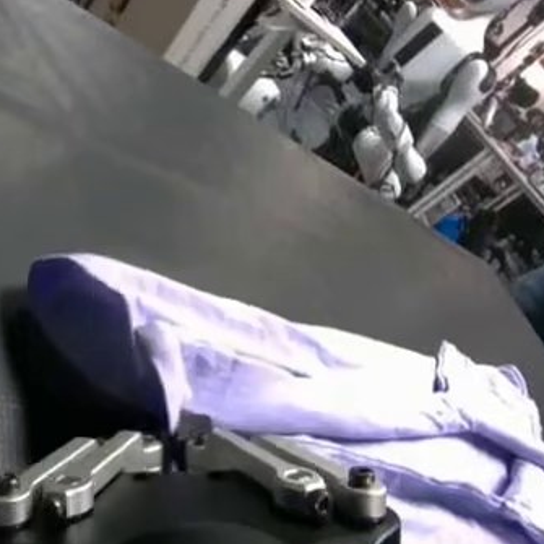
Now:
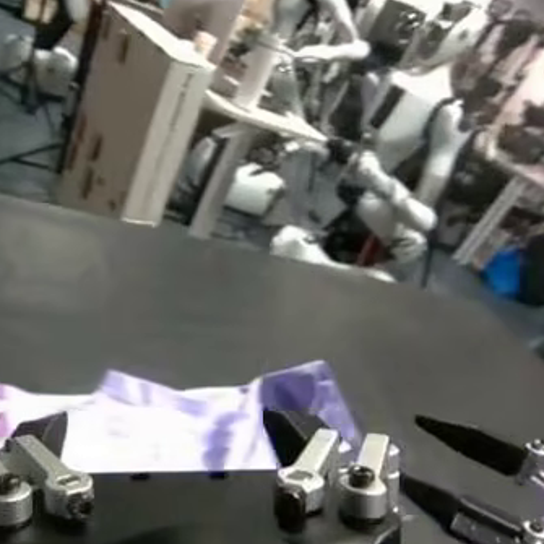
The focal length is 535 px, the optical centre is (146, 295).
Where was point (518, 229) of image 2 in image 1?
[470, 200]
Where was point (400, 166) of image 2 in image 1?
[406, 109]
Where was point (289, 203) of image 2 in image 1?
[278, 116]
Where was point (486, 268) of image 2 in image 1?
[432, 228]
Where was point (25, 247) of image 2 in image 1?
[148, 99]
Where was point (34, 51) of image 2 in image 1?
out of view
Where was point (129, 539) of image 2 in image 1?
on the gripper
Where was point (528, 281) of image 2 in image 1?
hidden
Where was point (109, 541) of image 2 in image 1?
on the gripper
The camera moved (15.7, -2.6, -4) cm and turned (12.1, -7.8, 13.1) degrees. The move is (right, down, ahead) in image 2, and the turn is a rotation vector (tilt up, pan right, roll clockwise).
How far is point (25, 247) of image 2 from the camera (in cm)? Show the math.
Match in image 1: (148, 99)
Lens distortion: small
Without the rotation = (148, 99) rotated by (-12.1, 7.8, -13.1) degrees = (189, 215)
Shift in x = 189 - 25 = 164 px
Pixels from centre = 189 - 146 = 43 px
Depth = (focal length · move right - pixels from centre · move ahead) / shift = (535 · 15.7 - 43 · (-4)) / 164 = (8399.5 - (-172)) / 164 = 8571.5 / 164 = 52.3 cm
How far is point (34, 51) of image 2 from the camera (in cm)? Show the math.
Match in image 1: out of view, so can't triangulate
Estimated depth ≈ 343.9 cm
